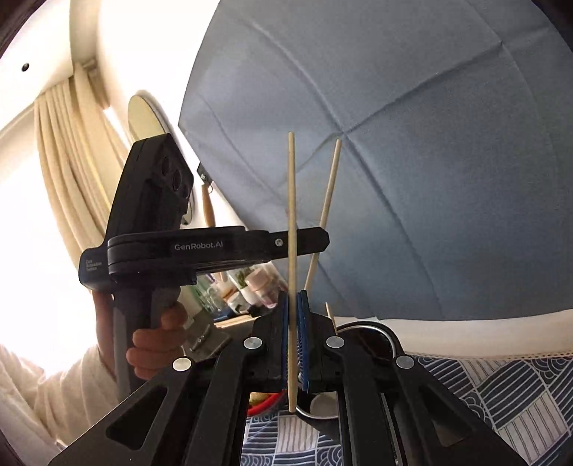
Prompt: Let me check the distance from the point at (126,213) to the point at (275,318). (Unit: cm)
Response: 11.0cm

Prompt: Order the point at (182,126) and the point at (214,281) by distance to the camera: which is closest?
Response: the point at (182,126)

Prompt: What's the depth to the point at (275,318)? (Unit: cm)
Response: 9.4cm

Prompt: Judging from the image, how far is the point at (214,281) from the point at (182,126)? (Unit: cm)
Response: 58.9cm

Prompt: What's the distance from my viewpoint to the point at (291,121)? (Unit: cm)
Response: 27.5cm

Prompt: Is the point at (338,49) at a shallower depth than the point at (259,175)? Yes or no?
Response: yes

Prompt: What distance separates the point at (259,175) from the point at (338,49)? (Unit: cm)
Response: 25.6cm

Prompt: Estimate the camera's range to the point at (126,213). (Unit: cm)
Response: 11.8cm

